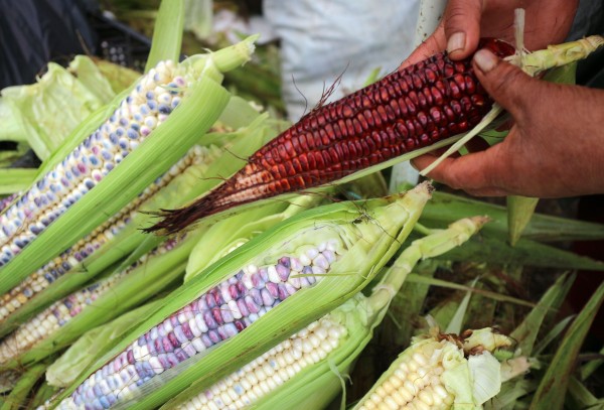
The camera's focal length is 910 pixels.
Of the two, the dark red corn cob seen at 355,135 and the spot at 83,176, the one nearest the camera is the dark red corn cob seen at 355,135.
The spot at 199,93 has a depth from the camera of 21 in.
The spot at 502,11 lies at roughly 21 in from the camera.
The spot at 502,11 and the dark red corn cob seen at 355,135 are 6 in apart.
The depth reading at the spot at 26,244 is 23 in.
